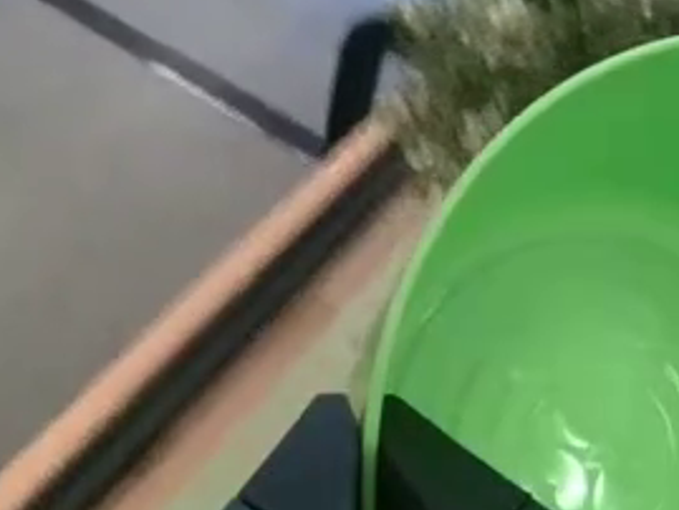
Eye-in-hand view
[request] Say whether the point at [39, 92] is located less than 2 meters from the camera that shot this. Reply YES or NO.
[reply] YES.
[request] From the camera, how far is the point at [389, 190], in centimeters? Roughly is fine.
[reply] Approximately 48 centimeters.
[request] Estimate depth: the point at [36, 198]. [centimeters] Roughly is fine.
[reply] Approximately 136 centimeters.
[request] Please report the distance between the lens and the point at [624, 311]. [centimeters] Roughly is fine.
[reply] Approximately 15 centimeters.
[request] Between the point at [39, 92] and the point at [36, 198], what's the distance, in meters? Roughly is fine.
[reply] Approximately 0.26 meters.
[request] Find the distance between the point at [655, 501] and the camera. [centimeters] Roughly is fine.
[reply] Approximately 15 centimeters.
